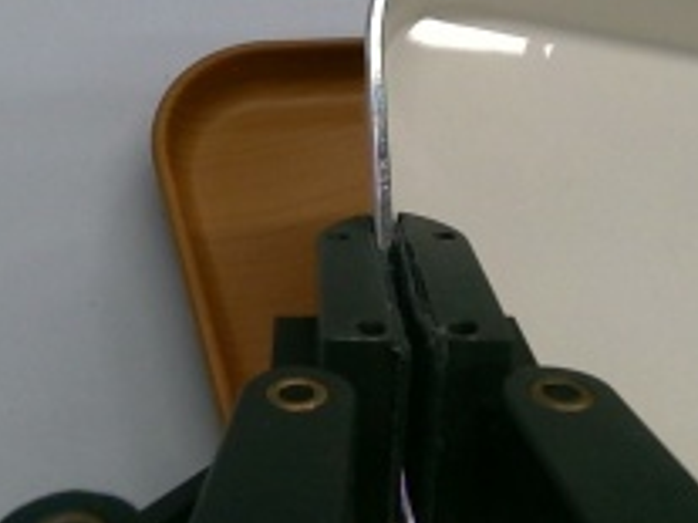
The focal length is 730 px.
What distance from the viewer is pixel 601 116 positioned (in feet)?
0.61

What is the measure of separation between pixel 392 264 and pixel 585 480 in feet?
0.16

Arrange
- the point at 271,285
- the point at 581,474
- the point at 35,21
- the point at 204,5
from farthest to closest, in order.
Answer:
1. the point at 204,5
2. the point at 35,21
3. the point at 271,285
4. the point at 581,474

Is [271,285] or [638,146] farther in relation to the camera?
[638,146]

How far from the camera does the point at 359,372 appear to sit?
0.267 feet

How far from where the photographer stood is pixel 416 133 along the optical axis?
0.17 metres

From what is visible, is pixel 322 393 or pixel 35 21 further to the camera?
pixel 35 21

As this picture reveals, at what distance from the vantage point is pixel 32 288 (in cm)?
13.8

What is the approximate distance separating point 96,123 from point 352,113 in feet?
0.21

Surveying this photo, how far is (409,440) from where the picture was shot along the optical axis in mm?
87

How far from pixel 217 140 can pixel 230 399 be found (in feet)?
0.21

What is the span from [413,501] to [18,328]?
3.33 inches

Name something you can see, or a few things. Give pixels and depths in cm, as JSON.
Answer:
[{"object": "white plate", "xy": [676, 251], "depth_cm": 18.1}]

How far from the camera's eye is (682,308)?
0.579 feet

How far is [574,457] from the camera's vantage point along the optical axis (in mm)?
65

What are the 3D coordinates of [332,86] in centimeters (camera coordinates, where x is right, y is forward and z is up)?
(-0.4, 18.5, 4.5)

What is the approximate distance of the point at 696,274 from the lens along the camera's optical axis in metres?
0.18

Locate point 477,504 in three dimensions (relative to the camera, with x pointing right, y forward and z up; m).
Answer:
(0.014, 0.084, -0.027)
